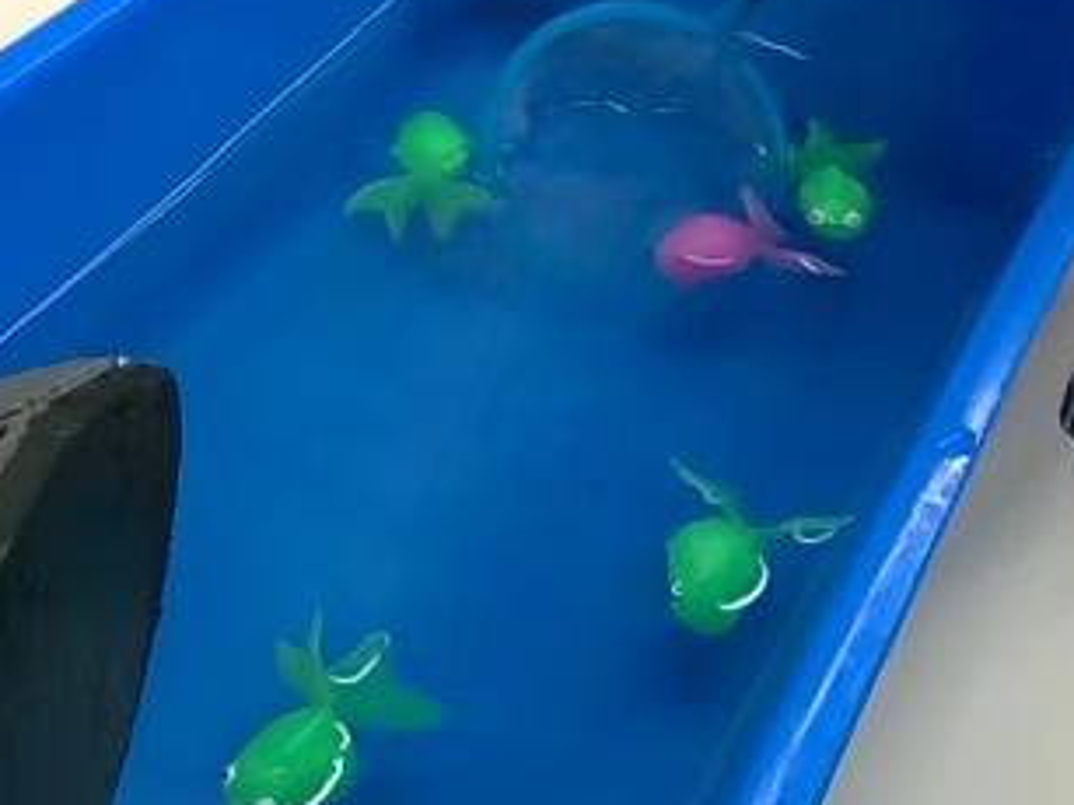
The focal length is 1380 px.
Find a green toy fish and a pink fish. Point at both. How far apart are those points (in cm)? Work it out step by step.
Green toy fish: at (827, 166), depth ~ 34.4 cm
Pink fish: at (711, 243), depth ~ 32.2 cm
Offset across the image ~ 3.9 cm
Depth offset = 34.4 - 32.2 = 2.2 cm
Total distance = sqrt(offset across the image**2 + depth offset**2) = sqrt(3.9**2 + 2.2**2) = 4.5 cm
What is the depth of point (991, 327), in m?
0.232
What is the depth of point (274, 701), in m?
0.238
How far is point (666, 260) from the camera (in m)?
0.319
